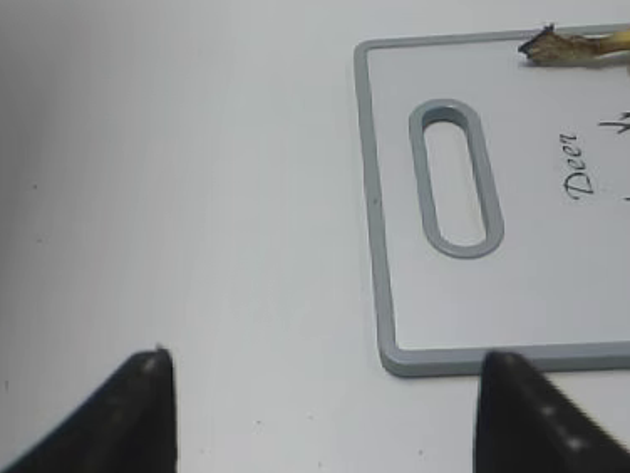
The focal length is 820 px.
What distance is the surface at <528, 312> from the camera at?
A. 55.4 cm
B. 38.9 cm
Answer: B
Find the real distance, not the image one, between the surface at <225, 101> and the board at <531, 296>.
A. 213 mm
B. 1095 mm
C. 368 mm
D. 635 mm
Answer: A
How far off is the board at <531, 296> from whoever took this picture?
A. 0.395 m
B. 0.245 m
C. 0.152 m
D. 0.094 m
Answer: A
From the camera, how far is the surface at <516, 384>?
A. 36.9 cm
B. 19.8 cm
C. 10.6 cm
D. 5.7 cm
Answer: C
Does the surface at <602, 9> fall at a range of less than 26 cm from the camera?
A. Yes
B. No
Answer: B
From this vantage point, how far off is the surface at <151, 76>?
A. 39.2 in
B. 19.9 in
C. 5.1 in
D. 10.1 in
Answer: B
